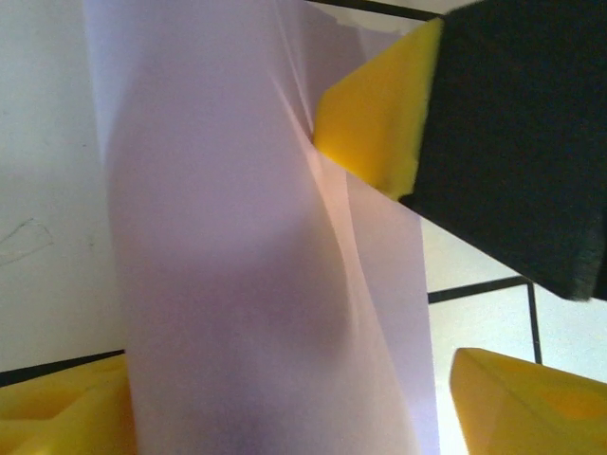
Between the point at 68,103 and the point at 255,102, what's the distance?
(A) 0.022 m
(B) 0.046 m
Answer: B
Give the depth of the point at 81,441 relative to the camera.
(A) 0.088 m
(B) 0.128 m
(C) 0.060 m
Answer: C
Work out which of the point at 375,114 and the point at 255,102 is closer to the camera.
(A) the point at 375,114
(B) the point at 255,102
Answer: A
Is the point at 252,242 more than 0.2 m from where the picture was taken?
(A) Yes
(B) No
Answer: B
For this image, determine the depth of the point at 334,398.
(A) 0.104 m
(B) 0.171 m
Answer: A
